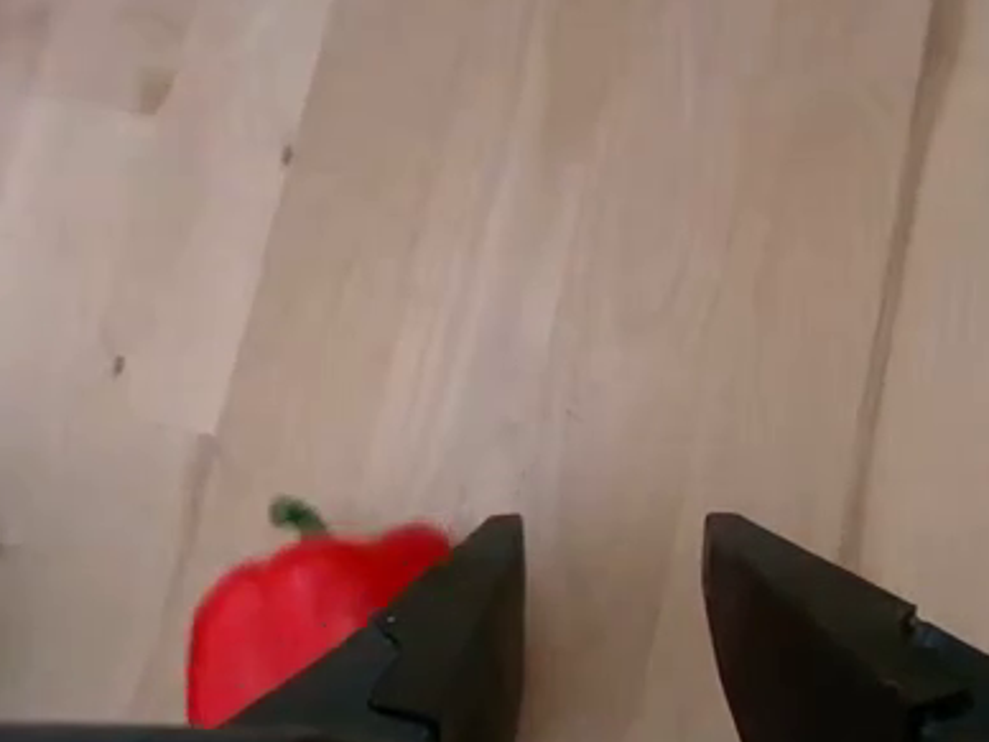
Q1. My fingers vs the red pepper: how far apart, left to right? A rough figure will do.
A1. left 65 mm

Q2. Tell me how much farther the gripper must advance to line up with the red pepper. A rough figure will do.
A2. 59 mm

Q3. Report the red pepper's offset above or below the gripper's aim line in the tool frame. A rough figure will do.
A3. down 44 mm

